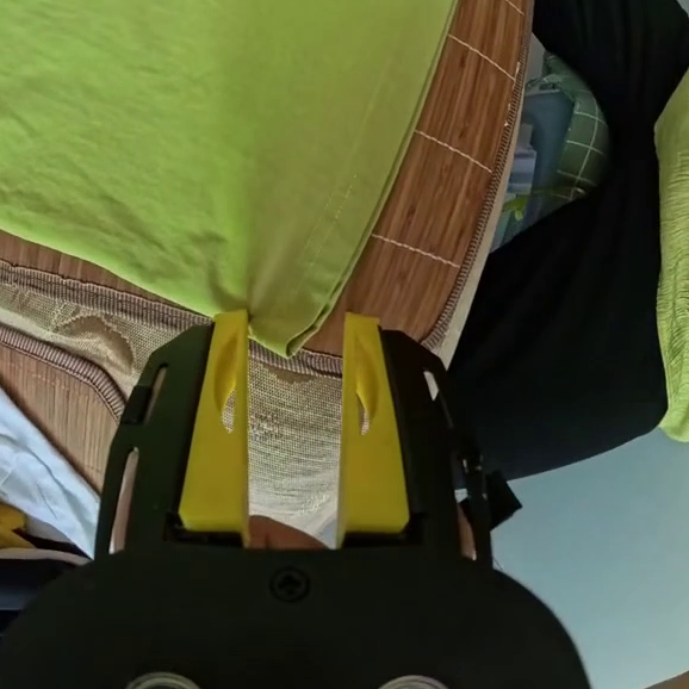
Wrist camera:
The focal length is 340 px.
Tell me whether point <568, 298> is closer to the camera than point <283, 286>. no
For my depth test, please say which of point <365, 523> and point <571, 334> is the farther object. point <571, 334>
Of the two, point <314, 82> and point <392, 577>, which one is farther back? point <314, 82>
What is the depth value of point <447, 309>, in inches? 8.6 inches
